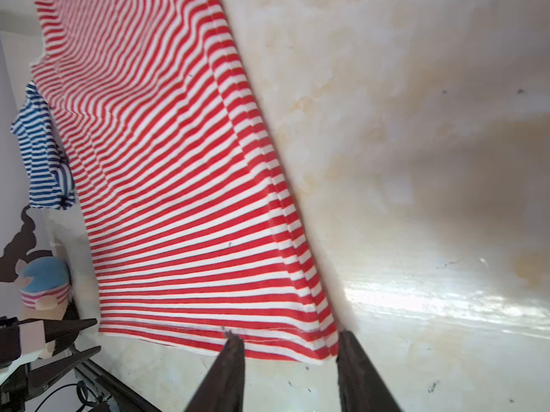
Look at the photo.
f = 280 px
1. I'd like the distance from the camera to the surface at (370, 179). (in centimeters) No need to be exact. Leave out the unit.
14
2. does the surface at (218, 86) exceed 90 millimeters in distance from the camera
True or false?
true
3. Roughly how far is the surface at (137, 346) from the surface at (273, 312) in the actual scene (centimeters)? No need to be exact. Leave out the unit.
29
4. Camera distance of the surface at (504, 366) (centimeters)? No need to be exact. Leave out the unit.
12
